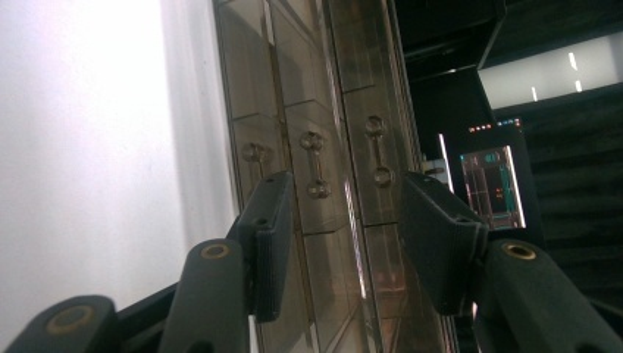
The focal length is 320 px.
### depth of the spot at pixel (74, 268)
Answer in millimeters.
The depth is 97 mm.

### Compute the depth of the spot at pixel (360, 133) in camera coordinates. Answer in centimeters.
Depth: 16.2 cm.

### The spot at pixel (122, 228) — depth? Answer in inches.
Approximately 4.5 in.

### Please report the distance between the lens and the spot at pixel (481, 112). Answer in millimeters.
The camera is 1535 mm from the spot at pixel (481, 112).

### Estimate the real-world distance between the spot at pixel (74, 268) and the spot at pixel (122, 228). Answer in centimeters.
Best guess: 2.0 cm.

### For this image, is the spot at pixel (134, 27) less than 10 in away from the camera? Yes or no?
yes

